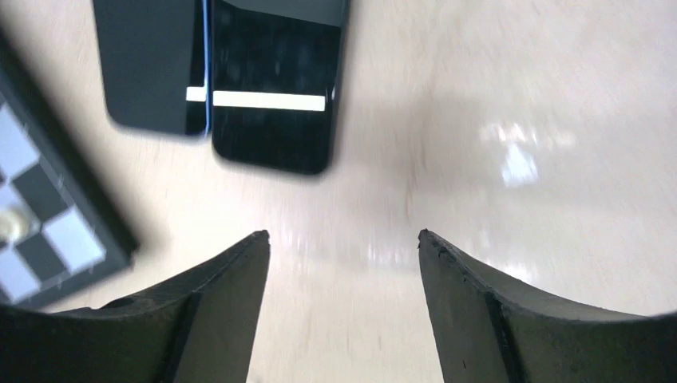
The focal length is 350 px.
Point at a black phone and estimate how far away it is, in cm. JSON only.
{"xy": [275, 37], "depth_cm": 17.6}
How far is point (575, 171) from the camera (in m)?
0.169
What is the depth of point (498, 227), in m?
0.185
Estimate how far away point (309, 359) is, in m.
0.239
